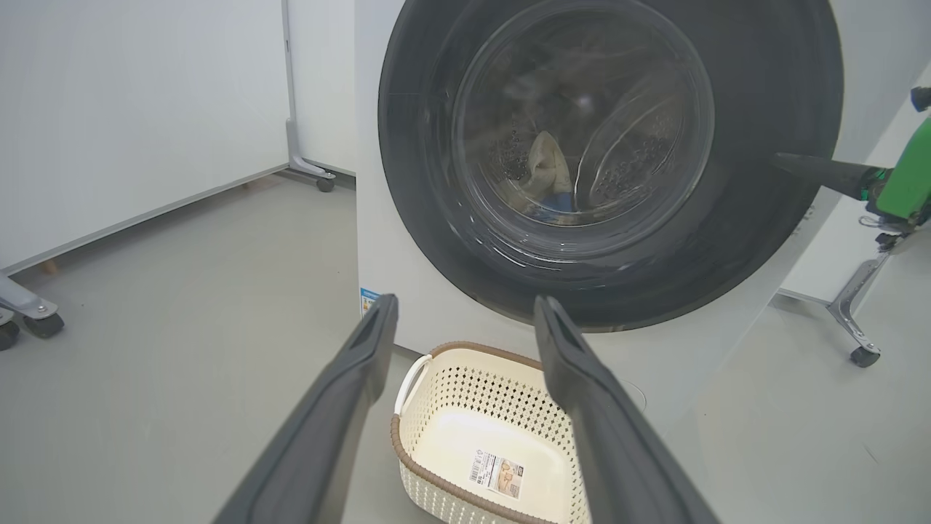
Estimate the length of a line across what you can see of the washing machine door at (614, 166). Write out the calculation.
Physical size ≈ 46.3 cm
Edges: (382, 166), (813, 166)
Size in pixels = 813 - 382 = 431 px
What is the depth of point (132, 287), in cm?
80.3
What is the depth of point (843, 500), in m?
0.565
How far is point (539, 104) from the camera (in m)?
0.490
